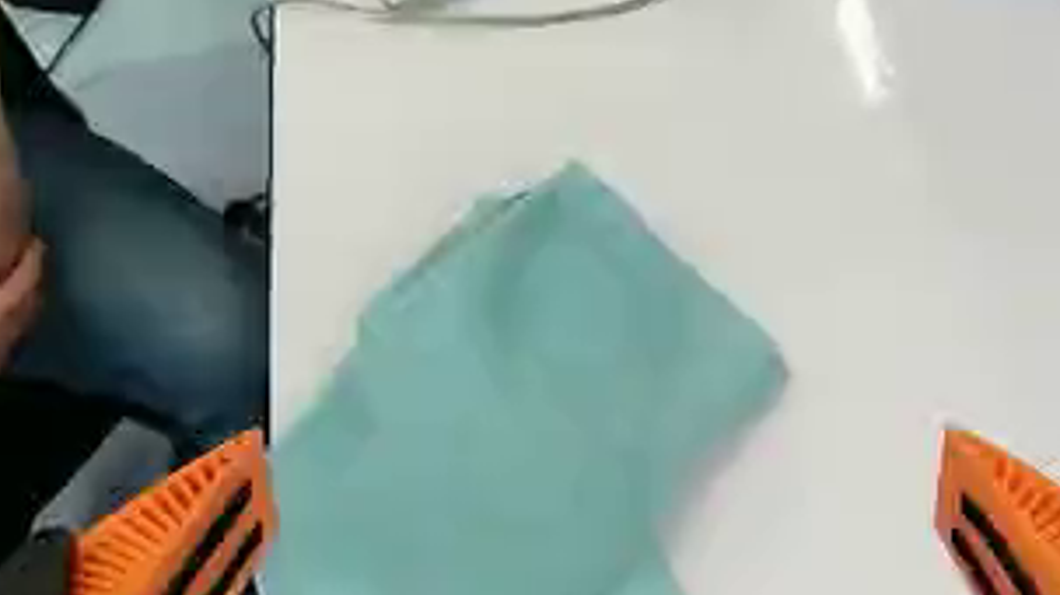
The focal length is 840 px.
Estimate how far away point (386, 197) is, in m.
0.407
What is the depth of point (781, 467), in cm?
34.3
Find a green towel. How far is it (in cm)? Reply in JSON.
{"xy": [533, 393], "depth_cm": 33.7}
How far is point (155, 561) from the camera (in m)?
0.136
